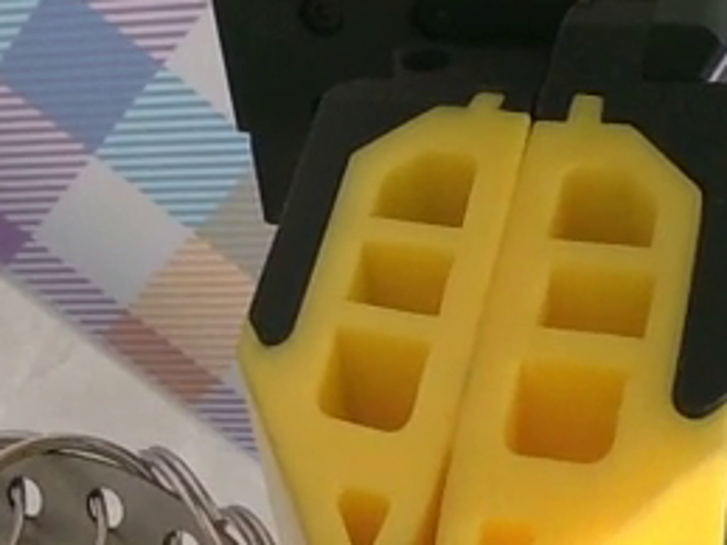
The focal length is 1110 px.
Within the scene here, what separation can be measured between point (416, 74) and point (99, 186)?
0.658 m

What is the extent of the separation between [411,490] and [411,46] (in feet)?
0.215

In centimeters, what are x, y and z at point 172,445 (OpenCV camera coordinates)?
(-12.8, 11.4, 73.4)

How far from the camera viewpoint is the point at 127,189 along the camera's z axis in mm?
766

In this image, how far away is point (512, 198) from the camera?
0.121m

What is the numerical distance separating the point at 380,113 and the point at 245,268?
2.163 feet

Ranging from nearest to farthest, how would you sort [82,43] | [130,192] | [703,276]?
[703,276]
[82,43]
[130,192]

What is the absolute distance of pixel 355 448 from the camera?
109 mm

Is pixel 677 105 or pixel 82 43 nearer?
pixel 677 105

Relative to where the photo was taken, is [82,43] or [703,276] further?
[82,43]

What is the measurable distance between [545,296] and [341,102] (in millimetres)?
38

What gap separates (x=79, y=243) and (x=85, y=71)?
133mm

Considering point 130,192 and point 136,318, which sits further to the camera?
point 136,318

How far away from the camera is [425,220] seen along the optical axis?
130 millimetres

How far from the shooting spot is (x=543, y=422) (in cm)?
11.2

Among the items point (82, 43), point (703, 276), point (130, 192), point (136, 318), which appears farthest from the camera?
point (136, 318)

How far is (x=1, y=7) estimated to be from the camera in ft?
2.330

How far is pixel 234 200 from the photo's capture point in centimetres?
75.9

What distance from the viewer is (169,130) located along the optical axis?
2.426 feet

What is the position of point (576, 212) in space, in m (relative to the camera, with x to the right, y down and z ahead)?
(0.023, -0.007, 0.123)

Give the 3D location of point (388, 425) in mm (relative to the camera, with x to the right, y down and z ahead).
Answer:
(3, 16, 119)

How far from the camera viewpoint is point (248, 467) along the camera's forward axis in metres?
0.771

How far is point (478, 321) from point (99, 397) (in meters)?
0.635
